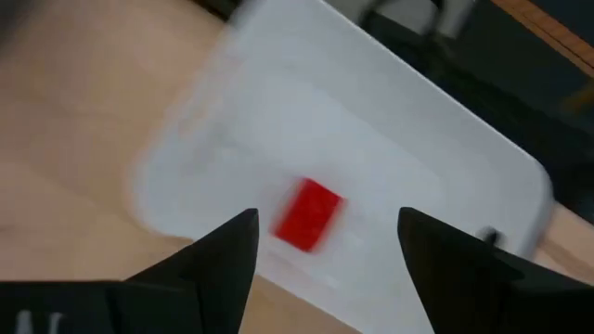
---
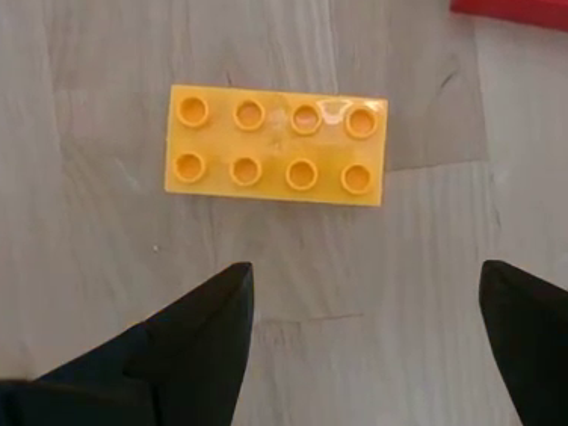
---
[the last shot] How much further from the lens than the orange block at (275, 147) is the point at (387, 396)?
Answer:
Around 24 mm
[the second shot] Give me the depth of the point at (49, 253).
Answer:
Around 164 mm
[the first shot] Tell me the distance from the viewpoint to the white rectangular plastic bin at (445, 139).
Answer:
Around 243 mm
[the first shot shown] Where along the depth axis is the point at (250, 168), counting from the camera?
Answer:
Around 216 mm
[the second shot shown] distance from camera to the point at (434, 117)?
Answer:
Around 157 mm
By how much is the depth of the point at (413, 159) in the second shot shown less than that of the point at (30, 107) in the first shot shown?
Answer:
40 mm
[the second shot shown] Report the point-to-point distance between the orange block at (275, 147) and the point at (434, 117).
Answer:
Around 57 mm
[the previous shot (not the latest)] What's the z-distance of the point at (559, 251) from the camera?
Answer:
Around 253 mm
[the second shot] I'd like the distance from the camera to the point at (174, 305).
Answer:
Around 83 mm
